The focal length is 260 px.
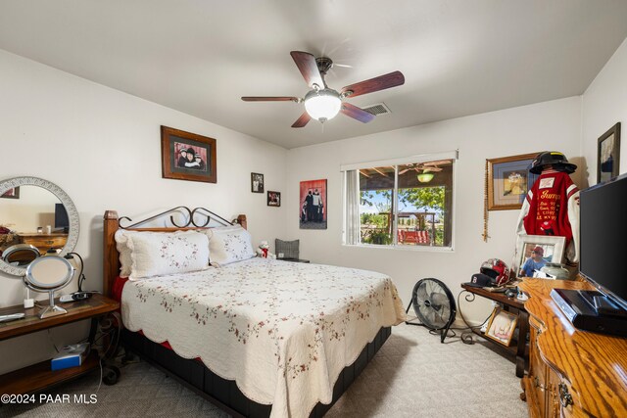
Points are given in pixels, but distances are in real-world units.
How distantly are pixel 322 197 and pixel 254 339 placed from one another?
2964 mm

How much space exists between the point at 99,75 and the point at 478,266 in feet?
13.8

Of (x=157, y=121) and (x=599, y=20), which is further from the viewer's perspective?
(x=157, y=121)

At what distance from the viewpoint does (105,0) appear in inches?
57.1

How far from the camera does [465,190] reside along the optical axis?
3.07m

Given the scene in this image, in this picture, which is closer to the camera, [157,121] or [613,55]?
[613,55]

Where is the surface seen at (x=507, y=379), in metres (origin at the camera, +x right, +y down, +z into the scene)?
(1.53, 1.34, 2.05)

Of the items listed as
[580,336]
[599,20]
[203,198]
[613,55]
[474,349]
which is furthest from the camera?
[203,198]

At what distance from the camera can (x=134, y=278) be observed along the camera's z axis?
2.18m

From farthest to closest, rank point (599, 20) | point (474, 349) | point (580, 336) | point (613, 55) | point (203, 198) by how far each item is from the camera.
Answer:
point (203, 198) > point (474, 349) > point (613, 55) > point (599, 20) > point (580, 336)

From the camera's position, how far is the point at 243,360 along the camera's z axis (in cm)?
136

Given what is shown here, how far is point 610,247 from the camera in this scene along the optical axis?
41.1 inches

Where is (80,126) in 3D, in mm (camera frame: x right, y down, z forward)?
(-2038, -721, 2281)

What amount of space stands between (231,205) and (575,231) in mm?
3610

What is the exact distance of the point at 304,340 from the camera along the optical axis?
131 cm

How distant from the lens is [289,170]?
4512 millimetres

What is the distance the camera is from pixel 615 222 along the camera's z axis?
3.33 feet

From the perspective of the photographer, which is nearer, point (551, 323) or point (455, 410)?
point (551, 323)

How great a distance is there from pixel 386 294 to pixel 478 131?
7.09 ft

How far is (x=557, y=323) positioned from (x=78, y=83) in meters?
3.61

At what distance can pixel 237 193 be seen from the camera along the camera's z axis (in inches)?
145

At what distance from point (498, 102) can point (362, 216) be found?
211cm

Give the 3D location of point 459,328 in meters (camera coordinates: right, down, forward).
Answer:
(1.69, 1.38, 3.00)
